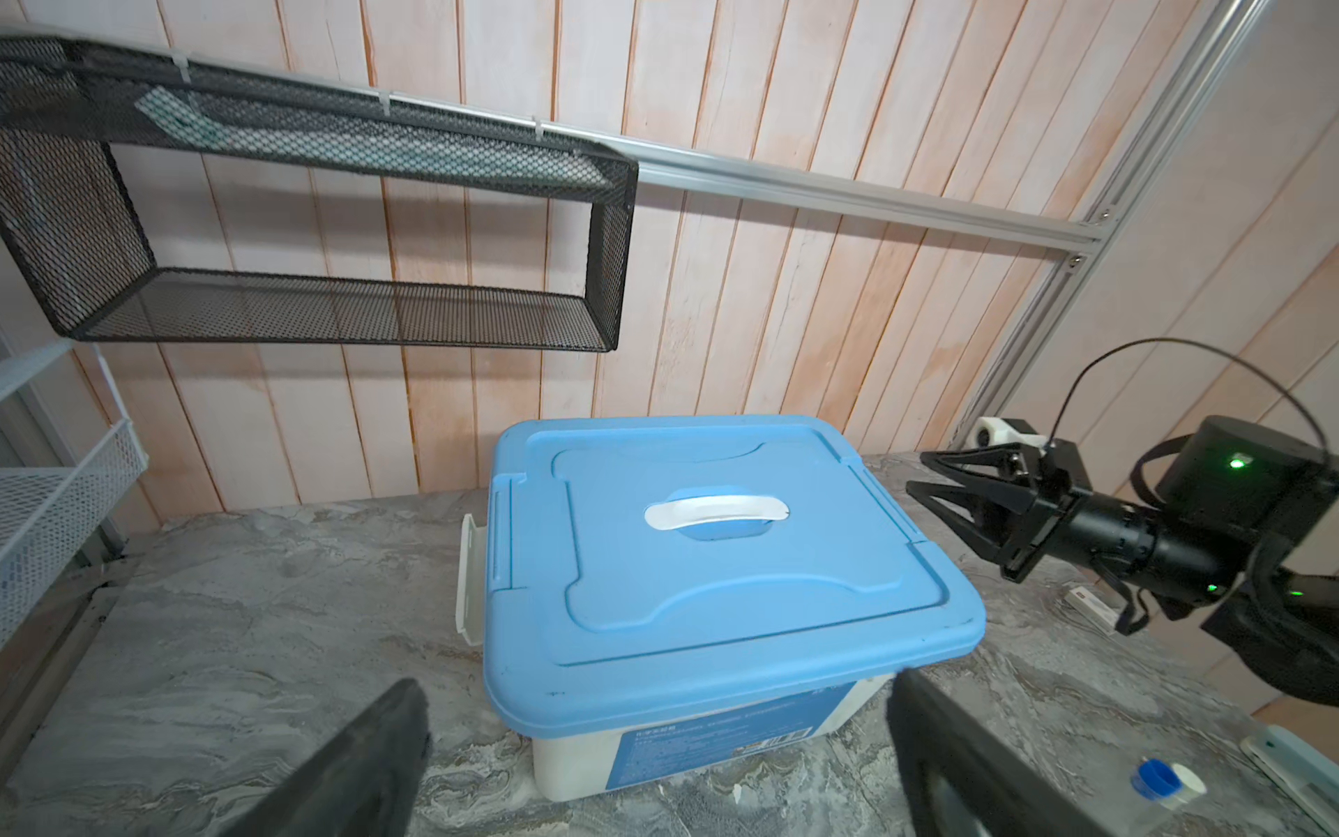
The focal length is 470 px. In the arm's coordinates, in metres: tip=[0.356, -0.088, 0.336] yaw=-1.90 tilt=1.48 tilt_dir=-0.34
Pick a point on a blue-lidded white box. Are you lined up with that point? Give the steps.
Blue-lidded white box: at (724, 552)
Spot straight below the gripper: below the image
Gap right in the image ≈ 0.073 m
Gap up in the image ≈ 0.185 m
Image right, in the arm's axes = (cos(yaw), sin(yaw)) = (cos(-1.90), sin(-1.90)) = (-0.323, -0.946)
Image up, in the arm's axes = (-sin(yaw), cos(yaw)) = (0.946, -0.323)
Move = gap right × image right + gap up × image up = 0.073 × (-0.323, -0.946) + 0.185 × (0.946, -0.323) = (0.151, -0.129) m
Target = tip + move = (0.356, -0.088) + (0.151, -0.129) = (0.507, -0.217) m
Distance to move = √(0.151² + (-0.129)²) = 0.199 m
Lined up (within 0.02 m)? 0.199 ≥ 0.02, so no
